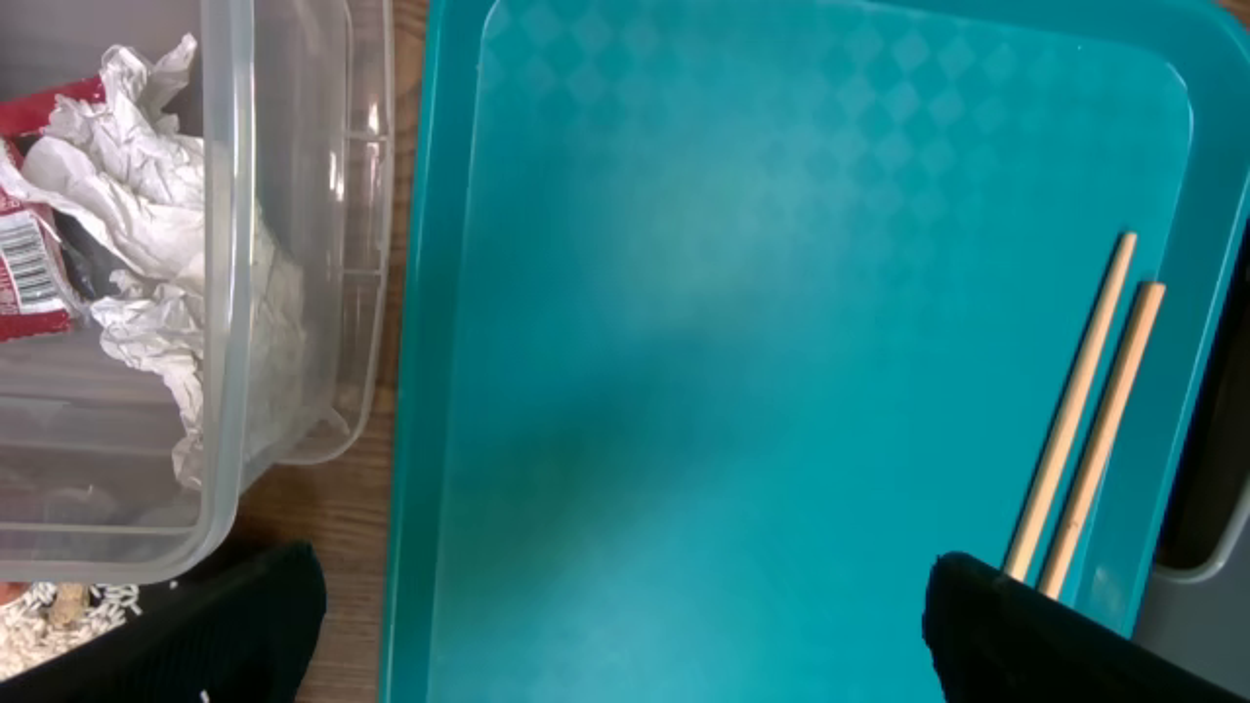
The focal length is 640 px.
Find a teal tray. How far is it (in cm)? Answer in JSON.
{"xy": [778, 204], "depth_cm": 23.5}
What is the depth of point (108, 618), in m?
0.242
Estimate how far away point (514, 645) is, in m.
0.257
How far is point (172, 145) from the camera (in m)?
0.184
